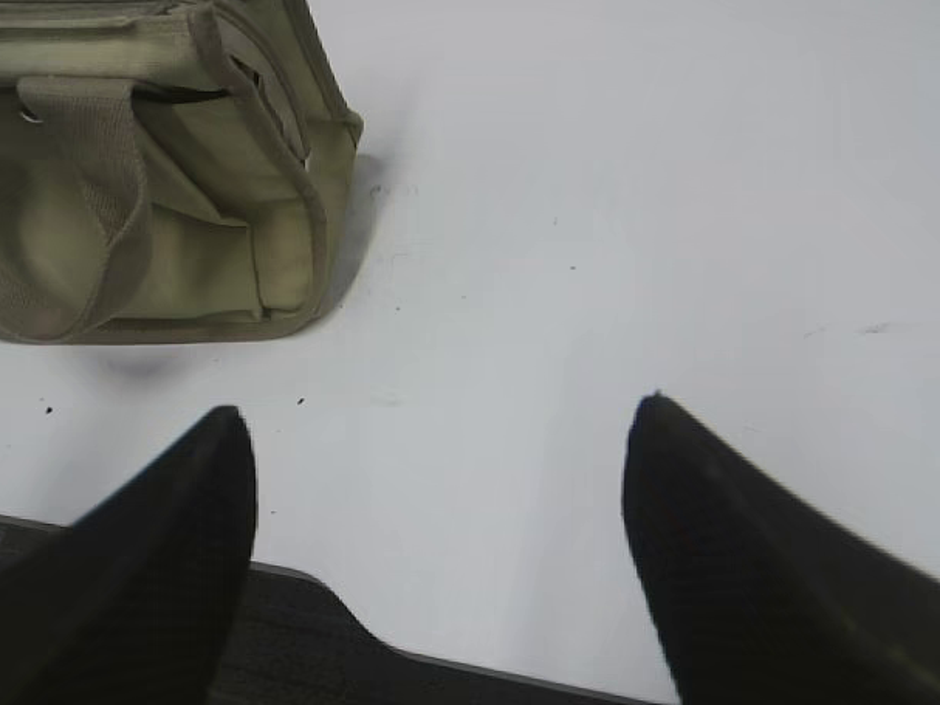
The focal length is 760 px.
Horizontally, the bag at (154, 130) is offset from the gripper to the left.
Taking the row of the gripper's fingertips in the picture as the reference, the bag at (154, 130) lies above it.
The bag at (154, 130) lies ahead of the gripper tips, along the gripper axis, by 22.4 centimetres.
